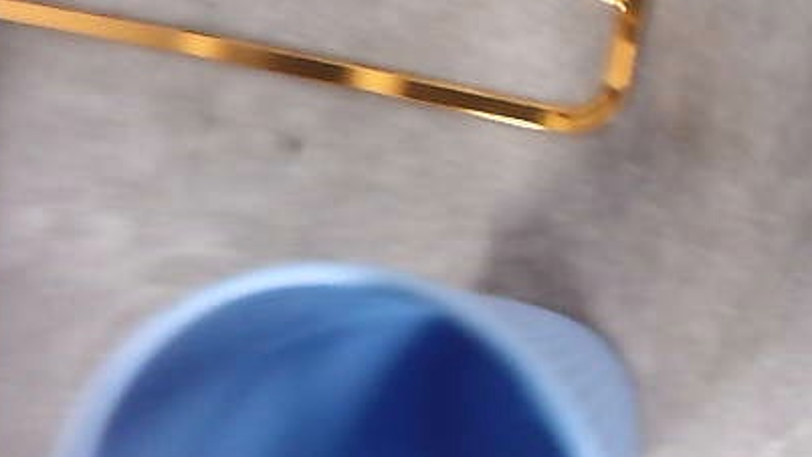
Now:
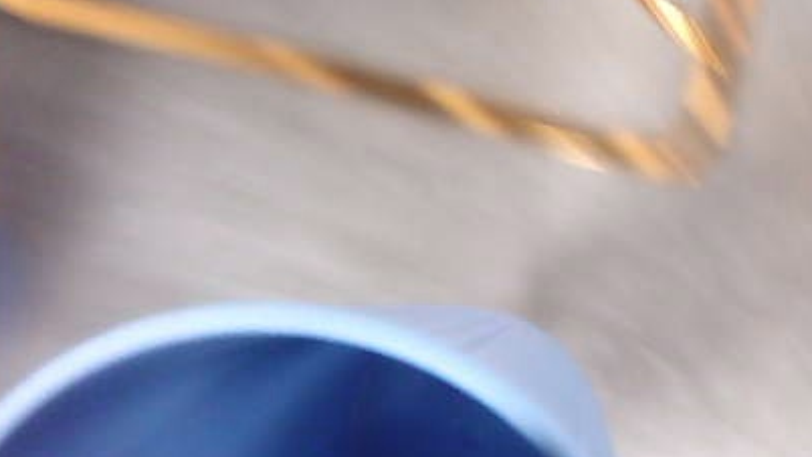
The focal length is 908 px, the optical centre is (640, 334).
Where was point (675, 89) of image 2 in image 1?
[596, 61]
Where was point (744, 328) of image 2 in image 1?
[676, 296]
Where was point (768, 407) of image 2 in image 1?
[705, 374]
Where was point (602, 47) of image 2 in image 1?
[515, 13]
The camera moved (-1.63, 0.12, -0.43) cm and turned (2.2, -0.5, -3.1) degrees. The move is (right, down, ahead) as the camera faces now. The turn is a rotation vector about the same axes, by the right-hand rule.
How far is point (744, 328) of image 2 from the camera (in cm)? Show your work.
Match in image 1: (676, 296)
Lens distortion: small
With the camera's turn undone = (676, 296) rotated by (-2.2, 0.5, 3.1) degrees = (685, 333)
Disparity in x = 685 - 744 = -59 px
Pixels from centre = 685 - 640 = 45 px
Depth = (focal length · move right - pixels from centre · move ahead) / disparity = (908 · (-1.63) - 45 · (-0.43)) / (-59) = (-1480.04 - (-19.35)) / (-59) = -1460.69 / (-59) = 24.8 cm
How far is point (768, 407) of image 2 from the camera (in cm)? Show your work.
Match in image 1: (705, 374)
Lens distortion: small
With the camera's turn undone = (705, 374) rotated by (-2.2, 0.5, 3.1) degrees = (710, 413)
Disparity in x = 710 - 768 = -58 px
Pixels from centre = 710 - 640 = 70 px
Depth = (focal length · move right - pixels from centre · move ahead) / disparity = (908 · (-1.63) - 70 · (-0.43)) / (-58) = (-1480.04 - (-30.1)) / (-58) = -1449.94 / (-58) = 25.0 cm
